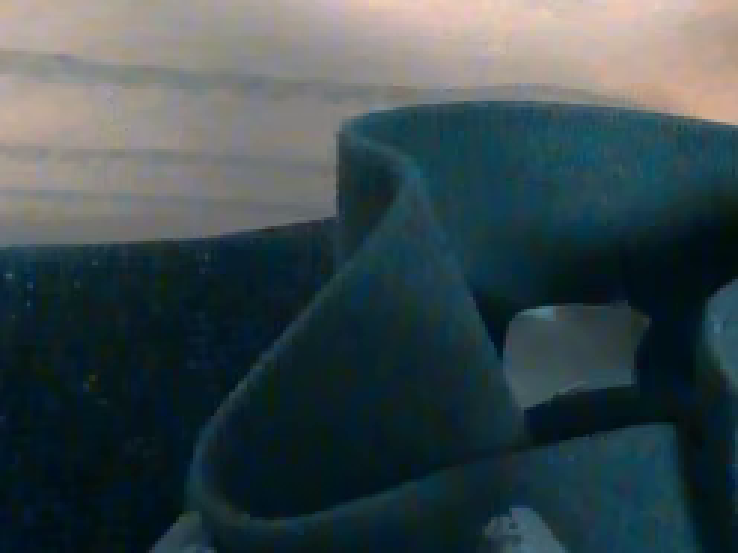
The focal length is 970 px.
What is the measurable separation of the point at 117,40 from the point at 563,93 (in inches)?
5.98

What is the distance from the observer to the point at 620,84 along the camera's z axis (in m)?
0.347

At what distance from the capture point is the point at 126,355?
0.184 m

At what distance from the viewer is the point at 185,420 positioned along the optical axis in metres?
0.183

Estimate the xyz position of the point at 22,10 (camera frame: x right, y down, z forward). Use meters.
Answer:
(-0.096, -0.074, 0.264)

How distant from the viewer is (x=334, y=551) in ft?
0.295

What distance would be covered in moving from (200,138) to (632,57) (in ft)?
0.570

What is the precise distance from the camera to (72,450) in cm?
17.6

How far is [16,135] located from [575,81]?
19.0cm

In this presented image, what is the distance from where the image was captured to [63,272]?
187 mm

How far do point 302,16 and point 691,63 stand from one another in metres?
0.159

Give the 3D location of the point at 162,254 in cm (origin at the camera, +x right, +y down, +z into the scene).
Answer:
(-4.2, -0.5, 19.5)

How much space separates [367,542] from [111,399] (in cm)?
10.2

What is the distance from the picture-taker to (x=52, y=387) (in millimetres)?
178

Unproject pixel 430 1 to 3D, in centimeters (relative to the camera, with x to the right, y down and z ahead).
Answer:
(2.1, -9.5, 32.8)

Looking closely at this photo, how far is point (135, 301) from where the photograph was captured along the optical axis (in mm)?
189

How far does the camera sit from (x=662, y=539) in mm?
111
